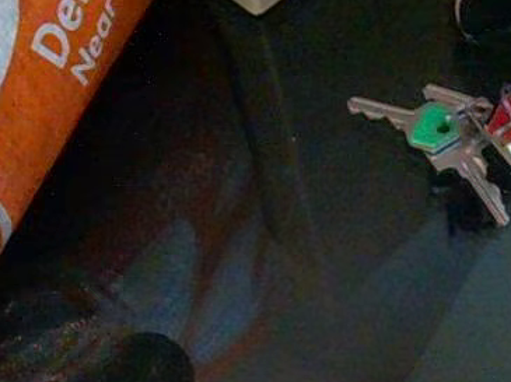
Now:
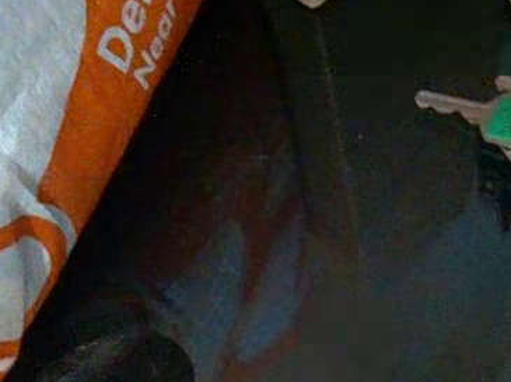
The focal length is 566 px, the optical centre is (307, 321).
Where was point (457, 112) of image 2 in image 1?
[385, 118]
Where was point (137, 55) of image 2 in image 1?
[75, 52]
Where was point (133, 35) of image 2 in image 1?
[70, 33]
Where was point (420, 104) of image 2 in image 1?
[352, 109]
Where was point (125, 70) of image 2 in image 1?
[61, 66]
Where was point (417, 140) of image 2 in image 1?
[349, 144]
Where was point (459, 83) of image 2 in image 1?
[391, 91]
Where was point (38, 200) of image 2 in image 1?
out of view
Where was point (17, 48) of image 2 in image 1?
out of view
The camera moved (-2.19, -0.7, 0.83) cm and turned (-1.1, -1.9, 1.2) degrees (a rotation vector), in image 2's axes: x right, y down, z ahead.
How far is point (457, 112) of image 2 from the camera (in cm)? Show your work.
Match in image 1: (385, 118)
Lens distortion: small
Corrected for the turn = (385, 118) rotated by (1.1, 1.9, -1.2) degrees = (400, 103)
Disparity in x = 400 - 457 = -57 px
Pixels from centre = 400 - 307 = 93 px
Depth = (focal length * move right - pixels from centre * move ahead) / disparity = (566 * (-2.19) - 93 * 0.83) / (-57) = (-1239.54 - 77.19) / (-57) = -1316.73 / (-57) = 23.1 cm
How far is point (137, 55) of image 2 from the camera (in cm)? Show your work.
Match in image 1: (75, 52)
Lens distortion: small
Corrected for the turn = (75, 52) rotated by (1.1, 1.9, -1.2) degrees = (89, 47)
Disparity in x = 89 - 137 = -48 px
Pixels from centre = 89 - 307 = -218 px
Depth = (focal length * move right - pixels from centre * move ahead) / disparity = (566 * (-2.19) - (-218) * 0.83) / (-48) = (-1239.54 - (-180.94)) / (-48) = -1058.6 / (-48) = 22.1 cm
